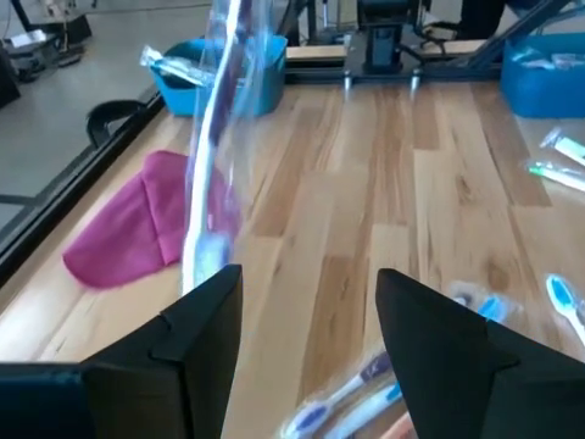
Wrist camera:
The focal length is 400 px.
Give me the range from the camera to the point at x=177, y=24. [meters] Maybe 4.409 m.
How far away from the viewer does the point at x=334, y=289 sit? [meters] 0.352 m or so.
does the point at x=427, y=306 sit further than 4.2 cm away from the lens yes
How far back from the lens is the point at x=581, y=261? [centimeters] Roughly 35.1 cm.
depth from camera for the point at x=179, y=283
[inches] Around 14.7 in.
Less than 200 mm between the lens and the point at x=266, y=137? no
